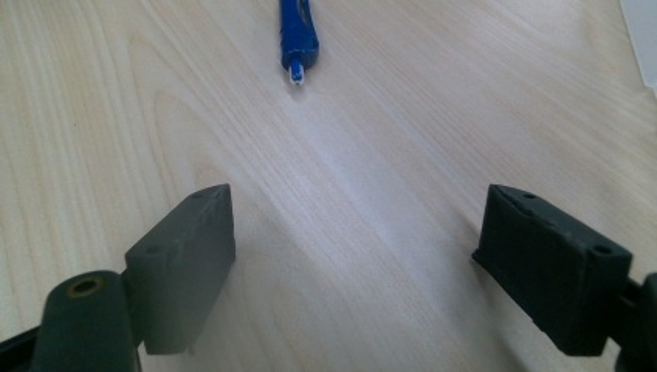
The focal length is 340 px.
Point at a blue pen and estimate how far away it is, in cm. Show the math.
Position in the image: (299, 42)
Edges: (280, 42), (317, 41)
Span in pixels = √((317 - 280)² + (42 - 41)²) = 37 px
Actual span ≈ 1.6 cm
Distance = focal length × actual span / span in pixels = 340 × 1.6 / 37 = 14.7 cm
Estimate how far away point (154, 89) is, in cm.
13.8
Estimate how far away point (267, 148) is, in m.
0.12
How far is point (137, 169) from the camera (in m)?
0.12
